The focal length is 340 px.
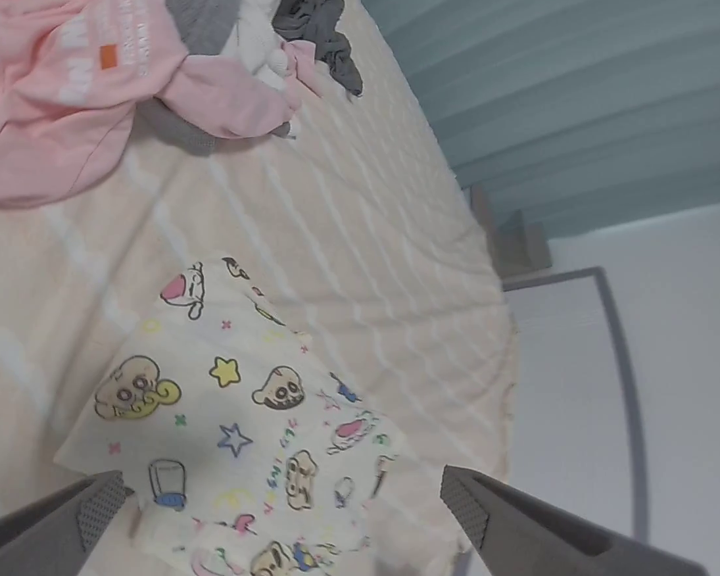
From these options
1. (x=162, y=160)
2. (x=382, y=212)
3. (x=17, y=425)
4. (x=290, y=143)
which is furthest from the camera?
(x=382, y=212)

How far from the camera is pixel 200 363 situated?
19.7 centimetres

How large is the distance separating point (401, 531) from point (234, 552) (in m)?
0.329

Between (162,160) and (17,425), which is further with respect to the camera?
(162,160)

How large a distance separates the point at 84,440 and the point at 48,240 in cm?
12.9

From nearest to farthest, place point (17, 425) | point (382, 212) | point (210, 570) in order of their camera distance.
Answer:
point (17, 425)
point (210, 570)
point (382, 212)

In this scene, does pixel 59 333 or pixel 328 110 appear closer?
pixel 59 333

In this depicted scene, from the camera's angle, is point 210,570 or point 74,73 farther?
point 210,570

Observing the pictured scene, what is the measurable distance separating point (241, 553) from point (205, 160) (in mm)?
341

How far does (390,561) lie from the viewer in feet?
1.369

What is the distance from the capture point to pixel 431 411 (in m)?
0.572

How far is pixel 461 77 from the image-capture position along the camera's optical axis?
1227 mm

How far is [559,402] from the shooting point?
3.132ft

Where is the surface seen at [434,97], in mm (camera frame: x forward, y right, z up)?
(1305, 324, 762)

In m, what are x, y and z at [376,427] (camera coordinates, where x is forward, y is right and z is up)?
(0.335, 0.020, -0.140)

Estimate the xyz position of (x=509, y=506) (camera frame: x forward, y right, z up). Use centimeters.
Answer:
(6.8, 3.6, -4.8)

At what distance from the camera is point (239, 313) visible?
0.775 ft

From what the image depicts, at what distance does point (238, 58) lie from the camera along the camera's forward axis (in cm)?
25.9

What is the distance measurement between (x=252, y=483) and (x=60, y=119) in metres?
0.278

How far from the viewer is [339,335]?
15.96 inches

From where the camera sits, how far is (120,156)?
0.198 meters

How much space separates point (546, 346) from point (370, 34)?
1.115m

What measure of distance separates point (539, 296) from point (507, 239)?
0.364 metres
